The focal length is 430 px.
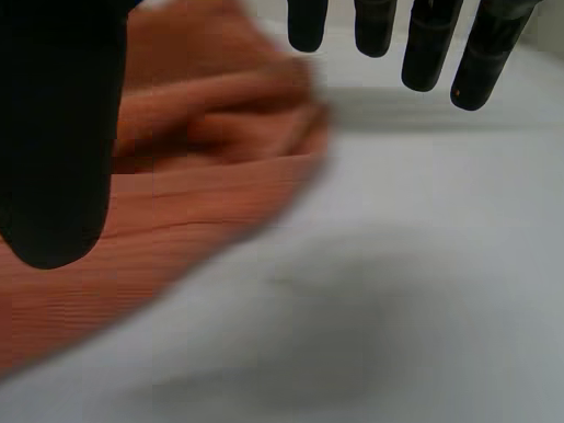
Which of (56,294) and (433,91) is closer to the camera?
(56,294)

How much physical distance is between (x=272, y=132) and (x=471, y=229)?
0.179 m

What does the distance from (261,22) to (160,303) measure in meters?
0.545

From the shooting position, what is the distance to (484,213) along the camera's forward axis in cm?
32.6

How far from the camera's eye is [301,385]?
202mm

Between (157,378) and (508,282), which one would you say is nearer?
(157,378)

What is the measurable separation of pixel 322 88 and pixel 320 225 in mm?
222

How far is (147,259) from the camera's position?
25.2 cm

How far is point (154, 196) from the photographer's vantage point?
0.292 metres

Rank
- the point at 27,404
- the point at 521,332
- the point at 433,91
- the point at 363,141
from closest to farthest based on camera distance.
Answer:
the point at 27,404, the point at 521,332, the point at 363,141, the point at 433,91

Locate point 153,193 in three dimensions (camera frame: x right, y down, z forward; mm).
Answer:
(-87, -12, 294)

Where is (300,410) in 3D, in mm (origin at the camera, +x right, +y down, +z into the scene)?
(8, 89, 193)

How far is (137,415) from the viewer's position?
0.187m

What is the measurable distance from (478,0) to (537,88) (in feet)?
0.792

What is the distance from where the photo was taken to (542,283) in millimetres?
274

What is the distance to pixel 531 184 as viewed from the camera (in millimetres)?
373

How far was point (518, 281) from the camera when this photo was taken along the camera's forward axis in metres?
0.273

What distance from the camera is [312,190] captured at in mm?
316

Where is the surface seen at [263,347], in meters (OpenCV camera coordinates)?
(-0.009, 0.068, 0.215)

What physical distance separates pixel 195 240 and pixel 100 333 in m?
0.076

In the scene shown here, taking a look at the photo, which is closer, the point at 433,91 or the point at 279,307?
the point at 279,307

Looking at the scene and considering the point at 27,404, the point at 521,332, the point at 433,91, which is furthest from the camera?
the point at 433,91

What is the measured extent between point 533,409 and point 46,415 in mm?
222
